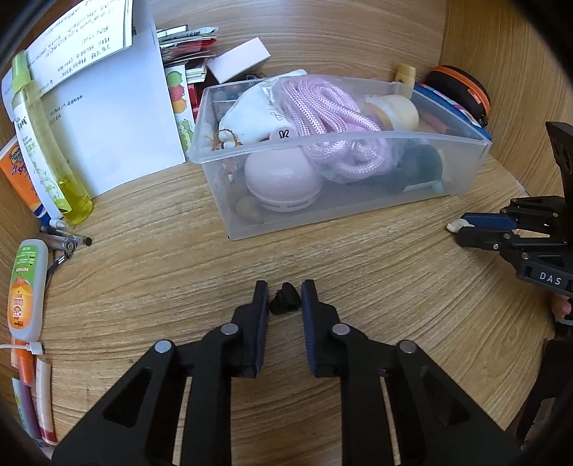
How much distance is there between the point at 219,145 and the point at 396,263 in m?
0.158

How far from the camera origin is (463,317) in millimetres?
111

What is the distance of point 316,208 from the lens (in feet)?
0.484

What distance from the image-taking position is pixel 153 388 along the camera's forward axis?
0.149 feet

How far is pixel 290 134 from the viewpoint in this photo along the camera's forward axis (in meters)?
0.142

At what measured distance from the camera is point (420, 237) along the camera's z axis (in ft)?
0.512

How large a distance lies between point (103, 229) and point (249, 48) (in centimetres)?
25.1

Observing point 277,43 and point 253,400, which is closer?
point 253,400

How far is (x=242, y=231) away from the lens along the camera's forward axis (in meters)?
0.146

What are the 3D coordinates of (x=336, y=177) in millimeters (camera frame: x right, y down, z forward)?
(30, -34, 127)

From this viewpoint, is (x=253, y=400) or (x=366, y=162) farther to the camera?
(x=366, y=162)

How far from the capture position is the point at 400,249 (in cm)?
14.9

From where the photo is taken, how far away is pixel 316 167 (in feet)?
0.380

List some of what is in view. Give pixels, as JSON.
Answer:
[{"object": "clear plastic bin", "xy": [354, 194]}, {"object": "orange-edged black case", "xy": [462, 90]}, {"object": "yellow bottle", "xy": [54, 151]}]

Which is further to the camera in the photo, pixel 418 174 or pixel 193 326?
pixel 418 174

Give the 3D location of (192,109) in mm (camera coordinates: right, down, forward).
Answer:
(-100, -132, 192)

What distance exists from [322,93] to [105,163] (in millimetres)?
233

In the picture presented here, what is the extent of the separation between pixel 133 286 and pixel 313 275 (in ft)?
0.416
